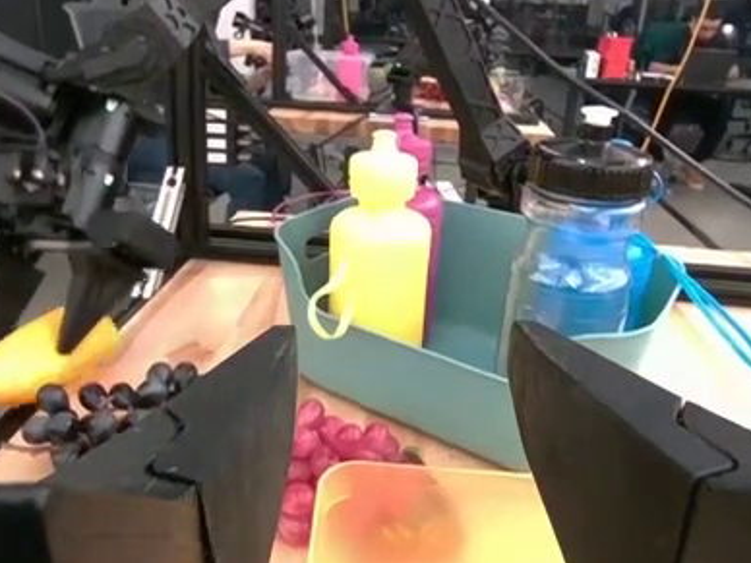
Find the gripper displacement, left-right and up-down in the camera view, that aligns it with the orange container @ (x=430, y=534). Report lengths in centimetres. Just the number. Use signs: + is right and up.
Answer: [+2.7, -19.2]
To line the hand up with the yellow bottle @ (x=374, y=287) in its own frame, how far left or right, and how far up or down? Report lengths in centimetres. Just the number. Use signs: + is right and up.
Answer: [+0.1, -12.0]
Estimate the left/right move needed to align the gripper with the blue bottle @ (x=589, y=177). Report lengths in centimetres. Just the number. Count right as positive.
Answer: +11.1
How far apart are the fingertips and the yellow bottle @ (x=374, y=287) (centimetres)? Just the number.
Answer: 32.4
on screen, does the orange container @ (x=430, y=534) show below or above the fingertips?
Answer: below
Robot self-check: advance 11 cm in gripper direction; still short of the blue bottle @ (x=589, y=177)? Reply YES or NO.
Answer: YES
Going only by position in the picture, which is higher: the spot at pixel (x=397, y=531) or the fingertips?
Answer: the fingertips
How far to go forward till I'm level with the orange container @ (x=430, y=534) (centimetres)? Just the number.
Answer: 15.2
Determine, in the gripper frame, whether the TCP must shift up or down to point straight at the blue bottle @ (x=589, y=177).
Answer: down
